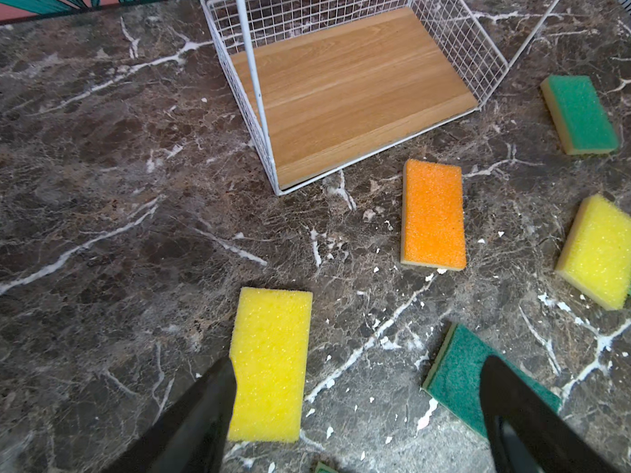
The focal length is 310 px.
Which half of the picture (right or left) would you mask so that the orange sponge near <432, 217> disappears?
right
In the camera's image, would moving the orange sponge near <432, 217> straight to the right head it toward the yellow rectangular foam sponge near <271, 329>?
no
With scissors working down from the picture's top, which of the orange sponge near <432, 217> or the yellow rectangular foam sponge near <271, 329> do they reach first?
the orange sponge
